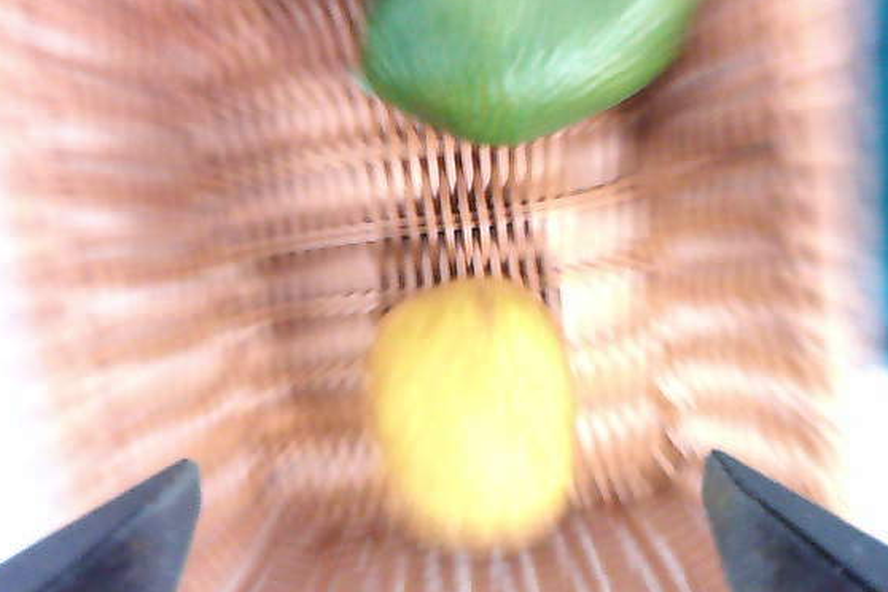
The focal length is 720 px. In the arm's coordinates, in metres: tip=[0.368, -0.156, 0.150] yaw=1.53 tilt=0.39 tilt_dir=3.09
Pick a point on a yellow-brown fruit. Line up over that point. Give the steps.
Yellow-brown fruit: pixel (475, 414)
Spot straight below the gripper: (458, 423)
Error right in the picture ≈ 0.005 m
Error up in the picture ≈ 0.002 m
Picture right, in the arm's axes = (cos(yaw), sin(yaw)) = (cos(1.53), sin(1.53)) = (0.041, 0.999)
Picture up, in the arm's axes = (-sin(yaw), cos(yaw)) = (-0.999, 0.041)
Move = error right × picture right + error up × picture up = 0.005 × (0.041, 0.999) + 0.002 × (-0.999, 0.041) = (-0.002, 0.005) m
New position = tip + move = (0.368, -0.156) + (-0.002, 0.005) = (0.366, -0.151) m
Distance to move = √((-0.002)² + 0.005²) = 0.005 m
Lined up to begin with (within 0.02 m)? 0.005 < 0.02, so yes
